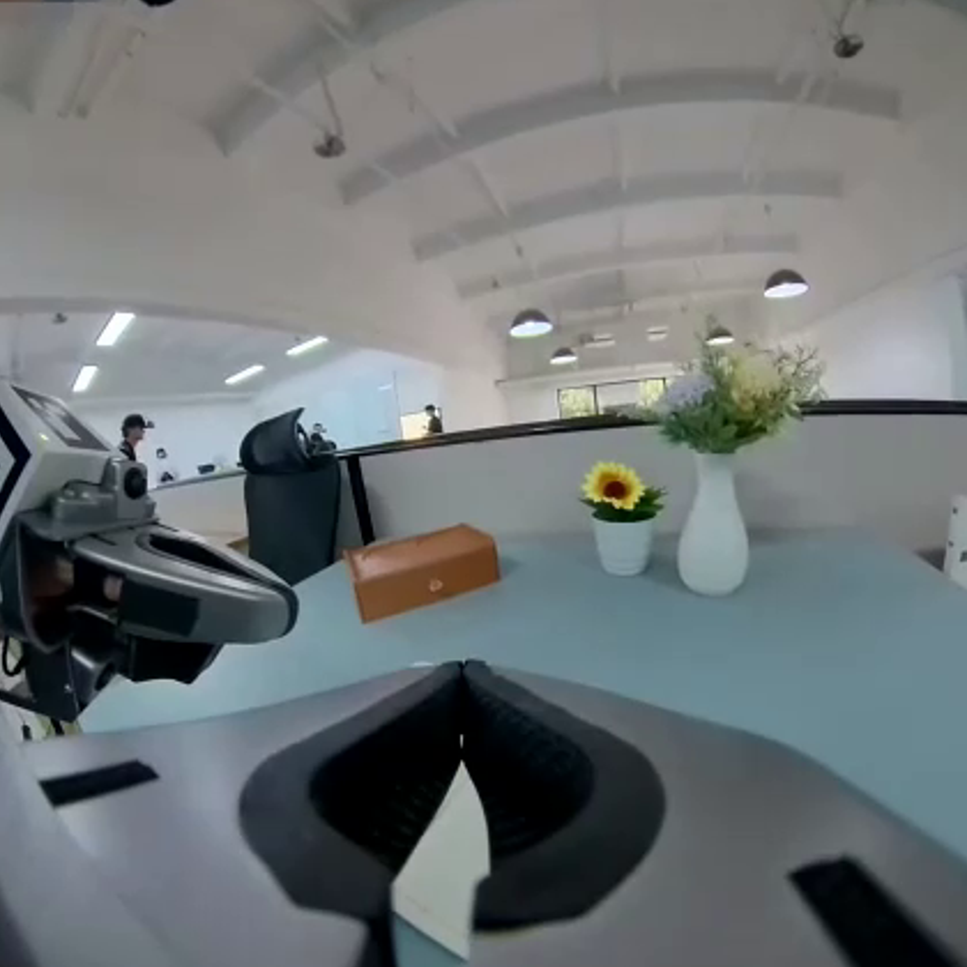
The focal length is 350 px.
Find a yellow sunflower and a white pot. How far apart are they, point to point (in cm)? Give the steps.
Yellow sunflower: at (611, 484), depth ≈ 53.2 cm
White pot: at (625, 544), depth ≈ 51.8 cm
Offset in the image plane ≈ 9.6 cm
Depth offset = 53.2 - 51.8 = 1.4 cm
Straight-line distance = sqrt(offset in the image plane^2 + depth offset^2) = sqrt(9.6^2 + 1.4^2) = 9.7 cm
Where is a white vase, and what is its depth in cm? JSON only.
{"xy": [712, 542], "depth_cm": 41.4}
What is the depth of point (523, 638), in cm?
41.6
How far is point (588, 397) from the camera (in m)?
5.543
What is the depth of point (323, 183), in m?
2.497
